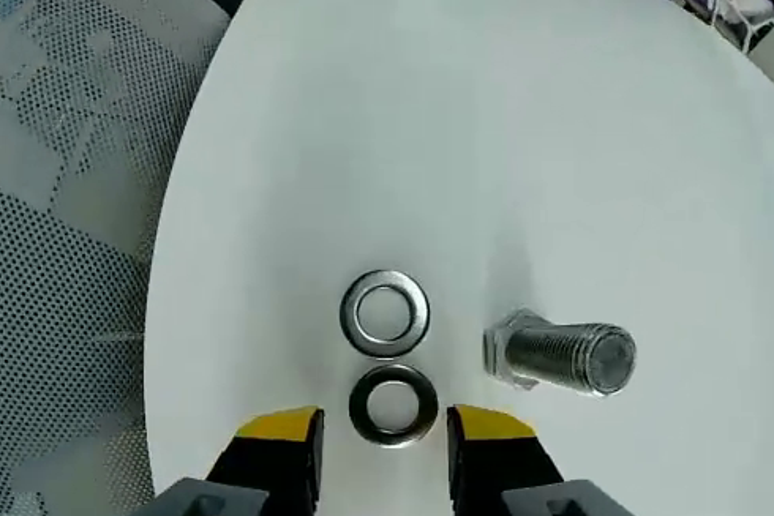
Width-wise, the washer near (378, 280) comes in at 3.7 cm.
In this image, the depth of the washer near (378, 280) is roughly 14.0 cm.
